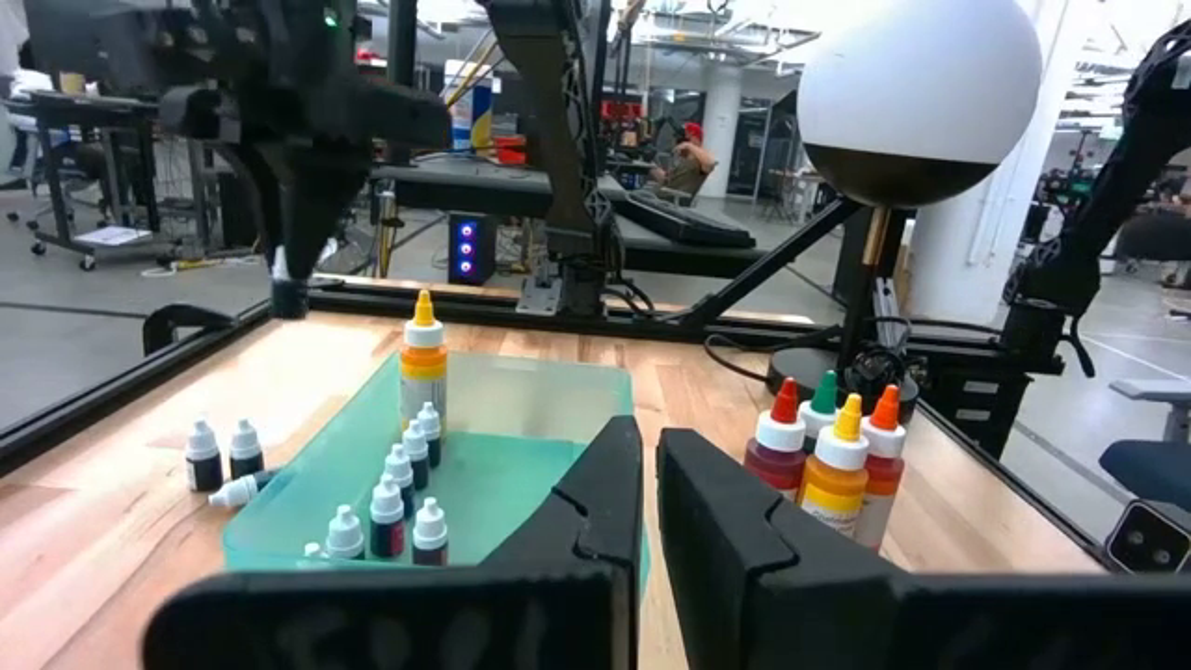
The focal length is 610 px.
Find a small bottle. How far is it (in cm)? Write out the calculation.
Pixel: (775, 456)
Endpoints: (755, 431), (803, 440)
Size in the image = √((803 − 755)² + (440 − 431)²) = 49 px
Real size ≈ 2.8 cm
Depth = focal length × real size / size in the image = 610 × 2.8 / 49 = 34.9 cm
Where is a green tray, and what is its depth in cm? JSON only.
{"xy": [531, 408], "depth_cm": 58.9}
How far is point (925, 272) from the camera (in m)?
3.60
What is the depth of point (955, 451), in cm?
67.8
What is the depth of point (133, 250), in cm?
325.5
